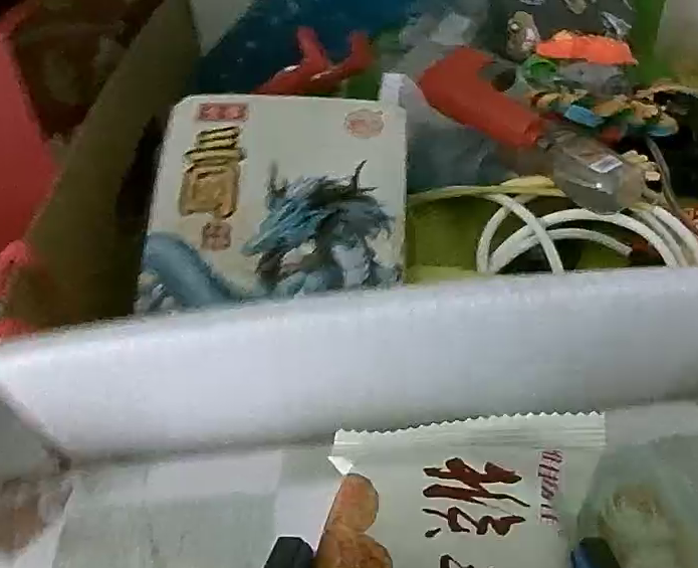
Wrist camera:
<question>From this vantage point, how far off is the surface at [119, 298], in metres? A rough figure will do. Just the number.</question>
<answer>0.24</answer>
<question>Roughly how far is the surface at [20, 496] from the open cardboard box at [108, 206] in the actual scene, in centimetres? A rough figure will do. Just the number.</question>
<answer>13</answer>
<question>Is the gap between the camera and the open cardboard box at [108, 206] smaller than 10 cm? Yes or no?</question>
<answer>no</answer>
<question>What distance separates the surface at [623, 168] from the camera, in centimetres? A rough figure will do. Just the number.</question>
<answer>24</answer>
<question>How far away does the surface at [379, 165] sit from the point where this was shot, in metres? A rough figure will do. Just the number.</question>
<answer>0.25</answer>
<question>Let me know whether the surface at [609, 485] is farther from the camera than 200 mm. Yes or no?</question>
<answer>no</answer>
